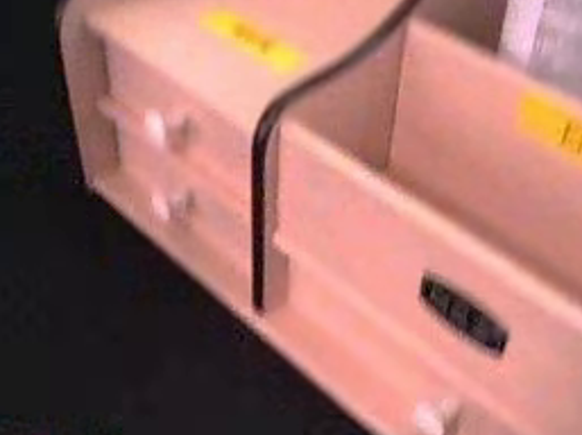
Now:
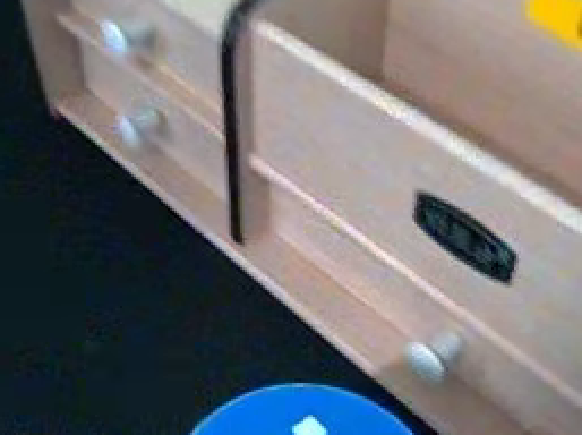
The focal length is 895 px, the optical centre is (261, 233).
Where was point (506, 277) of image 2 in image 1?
[500, 350]
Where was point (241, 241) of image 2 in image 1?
[262, 309]
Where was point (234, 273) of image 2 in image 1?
[254, 337]
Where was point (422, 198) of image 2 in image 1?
[427, 279]
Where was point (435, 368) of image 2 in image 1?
[436, 426]
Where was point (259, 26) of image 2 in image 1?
[286, 125]
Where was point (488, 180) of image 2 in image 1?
[485, 267]
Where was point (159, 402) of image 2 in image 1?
out of view
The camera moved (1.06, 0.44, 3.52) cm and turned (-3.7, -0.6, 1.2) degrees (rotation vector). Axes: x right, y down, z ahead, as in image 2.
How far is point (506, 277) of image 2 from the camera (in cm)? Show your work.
In image 1: (500, 350)
Lens distortion: small
Corrected for the turn = (500, 350) rotated by (3.7, 0.6, -1.2) degrees = (510, 287)
Shift in y = 287 - 277 = 10 px
Pixels from centre = 287 - 233 = 54 px
Depth = (focal length * move down - pixels from centre * move ahead) / shift = (895 * 0.44 - 54 * 3.52) / 10 = (393.8 - 190.08) / 10 = 203.72 / 10 = 20.4 cm
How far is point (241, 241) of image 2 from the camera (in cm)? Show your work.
In image 1: (262, 309)
Lens distortion: small
Corrected for the turn = (262, 309) rotated by (3.7, 0.6, -1.2) degrees = (272, 251)
Shift in x = 272 - 241 = 31 px
Pixels from centre = 272 - 261 = 11 px
Depth = (focal length * move right - pixels from centre * move ahead) / shift = (895 * 1.06 - 11 * 3.52) / 31 = (948.7 - 38.72) / 31 = 909.98 / 31 = 29.4 cm
